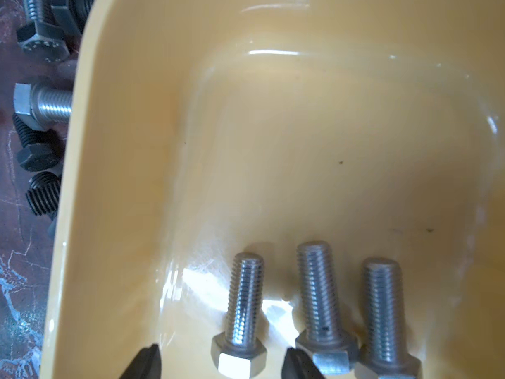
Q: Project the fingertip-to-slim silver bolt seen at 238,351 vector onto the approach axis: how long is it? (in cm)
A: 2.4
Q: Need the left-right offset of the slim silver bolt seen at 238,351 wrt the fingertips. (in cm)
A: right: 0.8
